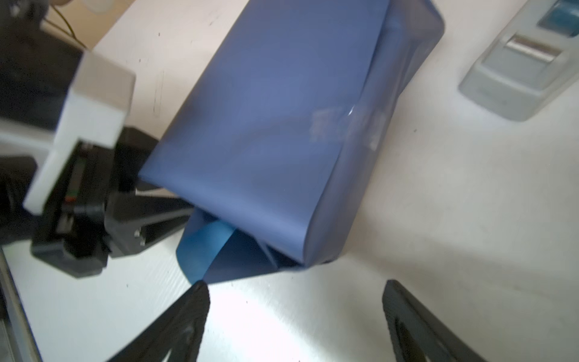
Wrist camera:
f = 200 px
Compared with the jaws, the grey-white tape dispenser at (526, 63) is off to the right.
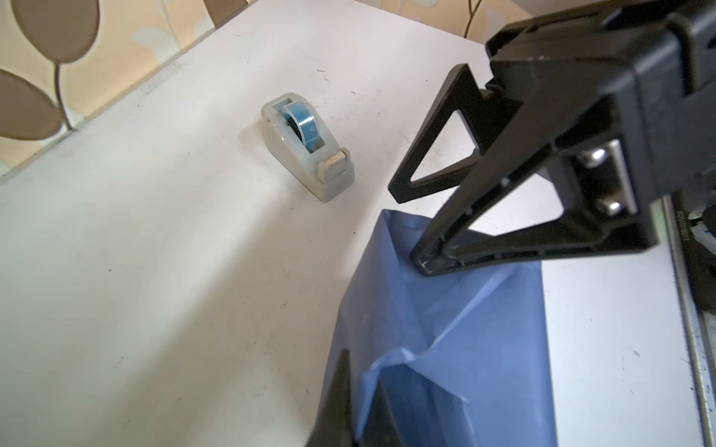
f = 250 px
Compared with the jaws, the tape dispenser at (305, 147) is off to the left.
